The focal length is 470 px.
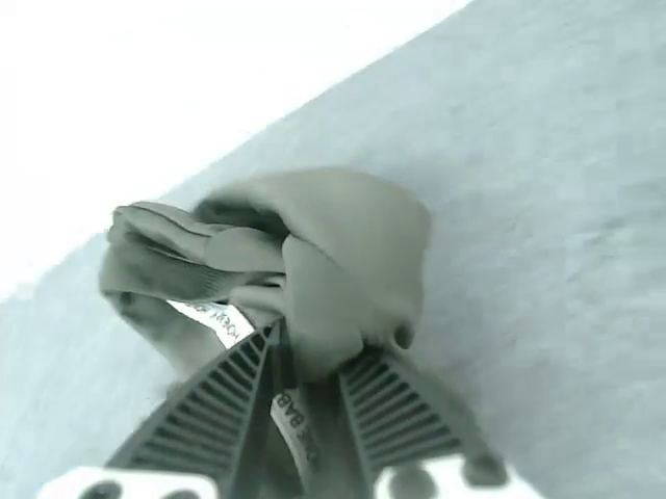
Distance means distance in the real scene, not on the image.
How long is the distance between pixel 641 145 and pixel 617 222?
0.068m

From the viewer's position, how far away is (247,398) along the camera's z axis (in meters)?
0.098

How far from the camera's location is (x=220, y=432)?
0.289 feet

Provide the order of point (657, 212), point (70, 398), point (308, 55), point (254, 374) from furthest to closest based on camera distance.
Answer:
point (308, 55) → point (70, 398) → point (657, 212) → point (254, 374)

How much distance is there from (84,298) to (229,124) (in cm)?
21.2

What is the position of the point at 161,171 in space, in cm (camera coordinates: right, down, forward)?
(-17.5, -8.3, 48.8)

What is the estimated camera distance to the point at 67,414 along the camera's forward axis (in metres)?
0.378

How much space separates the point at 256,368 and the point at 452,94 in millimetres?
364

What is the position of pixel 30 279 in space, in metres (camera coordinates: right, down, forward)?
(-0.279, 0.026, 0.438)

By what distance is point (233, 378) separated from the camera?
0.341 feet

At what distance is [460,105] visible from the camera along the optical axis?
403 mm

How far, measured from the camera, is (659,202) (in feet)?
1.098

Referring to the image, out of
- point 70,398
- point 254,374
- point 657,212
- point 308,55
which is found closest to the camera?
point 254,374

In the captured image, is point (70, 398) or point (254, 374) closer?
point (254, 374)

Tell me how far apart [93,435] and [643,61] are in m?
0.528

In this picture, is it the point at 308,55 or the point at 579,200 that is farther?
the point at 308,55

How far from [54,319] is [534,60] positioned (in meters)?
0.473

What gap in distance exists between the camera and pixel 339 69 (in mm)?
464

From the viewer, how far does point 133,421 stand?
363 millimetres

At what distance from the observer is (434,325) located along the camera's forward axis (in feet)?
1.113

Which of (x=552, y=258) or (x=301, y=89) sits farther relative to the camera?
(x=301, y=89)

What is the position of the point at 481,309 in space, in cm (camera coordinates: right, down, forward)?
(10.7, 4.1, 33.6)

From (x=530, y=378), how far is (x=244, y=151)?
30.7 cm
